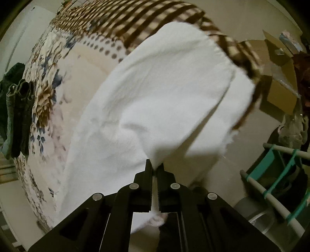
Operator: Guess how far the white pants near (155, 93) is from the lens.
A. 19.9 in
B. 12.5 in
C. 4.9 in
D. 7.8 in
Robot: C.
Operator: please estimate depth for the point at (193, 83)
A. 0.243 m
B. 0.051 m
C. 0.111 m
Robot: C.
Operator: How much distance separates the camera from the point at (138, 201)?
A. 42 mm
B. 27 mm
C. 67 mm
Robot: C.
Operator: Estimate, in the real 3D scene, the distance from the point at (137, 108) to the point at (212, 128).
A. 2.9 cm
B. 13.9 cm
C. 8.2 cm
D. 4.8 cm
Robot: C.
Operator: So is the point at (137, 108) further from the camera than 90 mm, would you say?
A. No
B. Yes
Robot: B.
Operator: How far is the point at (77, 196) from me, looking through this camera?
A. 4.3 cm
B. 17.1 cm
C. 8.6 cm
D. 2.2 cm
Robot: B.
